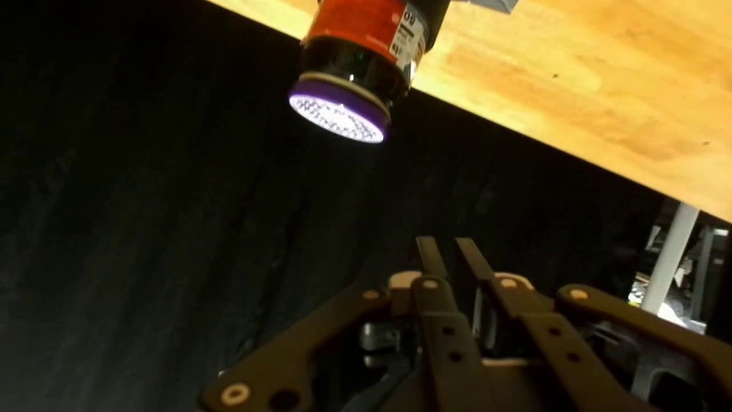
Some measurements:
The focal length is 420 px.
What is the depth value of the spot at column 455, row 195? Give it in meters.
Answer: Approximately 0.863 m.
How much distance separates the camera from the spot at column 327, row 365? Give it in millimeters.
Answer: Approximately 101 mm.
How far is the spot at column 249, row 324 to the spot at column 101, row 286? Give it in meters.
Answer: Approximately 0.278 m.
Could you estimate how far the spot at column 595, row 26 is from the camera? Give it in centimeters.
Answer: Approximately 30.4 cm.
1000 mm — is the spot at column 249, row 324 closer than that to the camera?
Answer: Yep.
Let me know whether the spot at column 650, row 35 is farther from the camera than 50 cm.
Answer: Nope.
